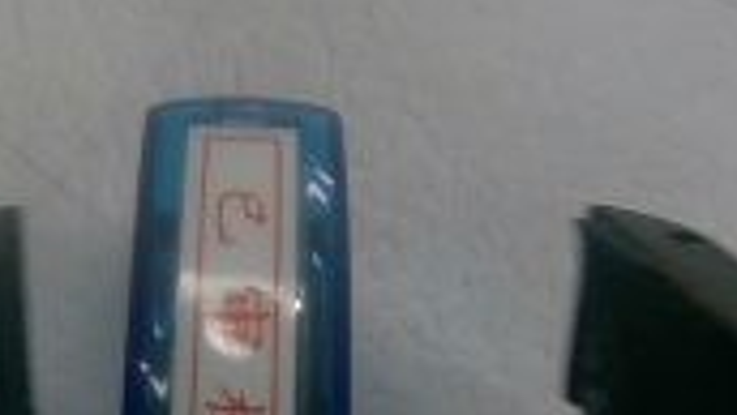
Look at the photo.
Need to know the nearer one: the spot at 614,391 or the spot at 734,66. -> spot at 614,391
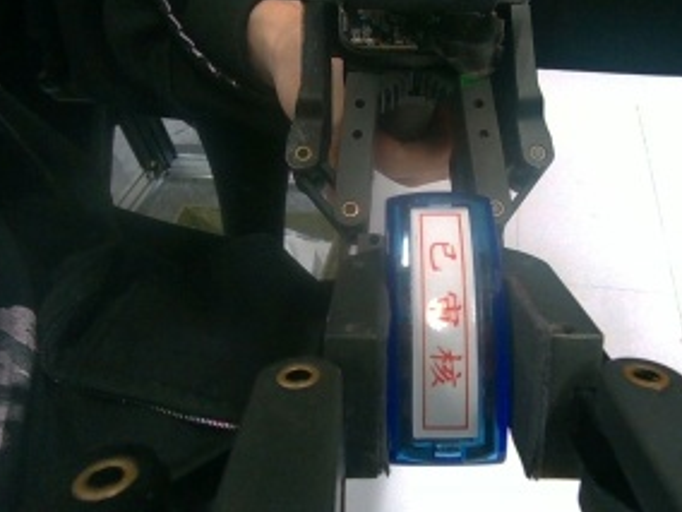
Need to know the nearer one: the stamp at pixel 447,337 or the spot at 327,287. -> stamp at pixel 447,337
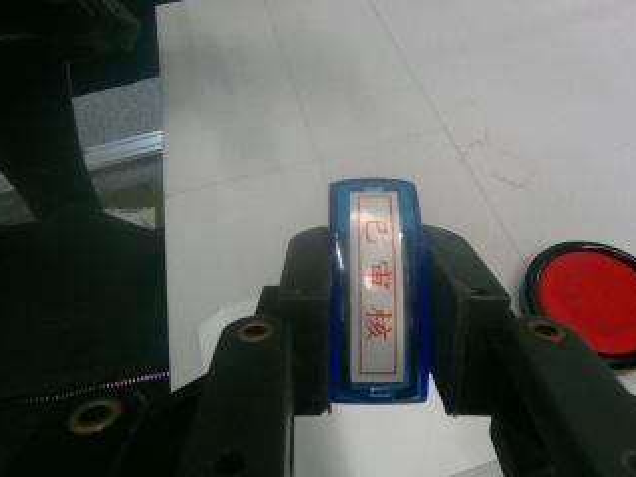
Need to know the nearer one: the blue stamp at pixel 378,293 or the spot at 587,156. -> blue stamp at pixel 378,293
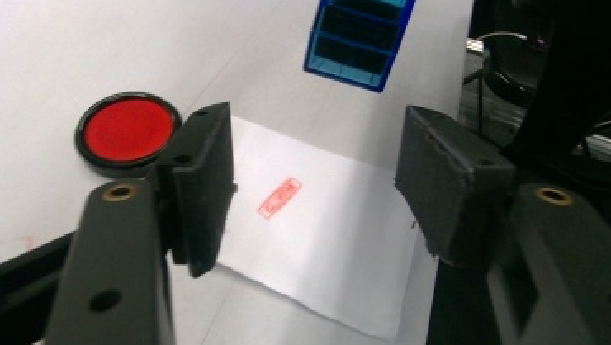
Need to know the nearer one: the white paper at pixel 331,241 or the spot at 53,70. -> white paper at pixel 331,241
